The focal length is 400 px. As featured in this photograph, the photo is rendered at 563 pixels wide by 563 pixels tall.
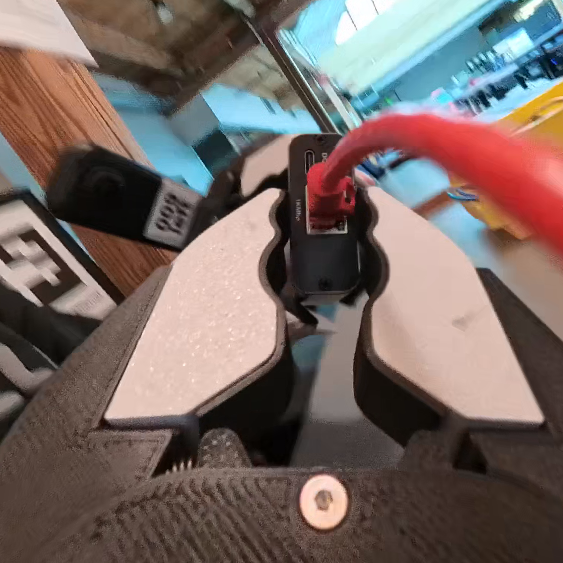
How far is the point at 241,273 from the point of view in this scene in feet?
0.308

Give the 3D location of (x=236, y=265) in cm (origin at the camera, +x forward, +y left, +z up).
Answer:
(9.6, 1.0, 0.4)

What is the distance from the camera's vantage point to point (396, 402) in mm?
72

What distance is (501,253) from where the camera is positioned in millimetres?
411

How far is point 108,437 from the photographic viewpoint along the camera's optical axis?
0.223 ft

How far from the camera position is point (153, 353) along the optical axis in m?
0.079

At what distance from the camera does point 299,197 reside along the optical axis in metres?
0.124

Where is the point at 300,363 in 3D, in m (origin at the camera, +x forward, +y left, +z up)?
(0.593, -0.032, -0.110)

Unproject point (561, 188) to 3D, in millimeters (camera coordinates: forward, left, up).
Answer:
(31, -24, 8)

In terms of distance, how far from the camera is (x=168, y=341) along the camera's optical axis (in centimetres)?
8.1

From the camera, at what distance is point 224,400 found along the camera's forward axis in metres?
0.071

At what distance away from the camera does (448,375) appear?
7.0 centimetres
